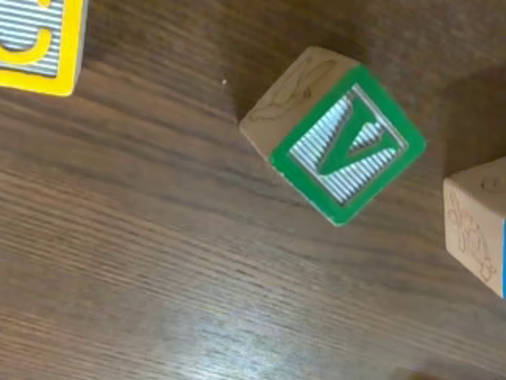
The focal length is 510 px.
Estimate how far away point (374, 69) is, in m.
0.14
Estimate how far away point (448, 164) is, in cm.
16.3
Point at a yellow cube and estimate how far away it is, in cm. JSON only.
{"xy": [3, 7], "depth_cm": 9.9}
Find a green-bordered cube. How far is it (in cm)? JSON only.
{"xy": [327, 125], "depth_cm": 11.9}
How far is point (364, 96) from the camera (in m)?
0.12
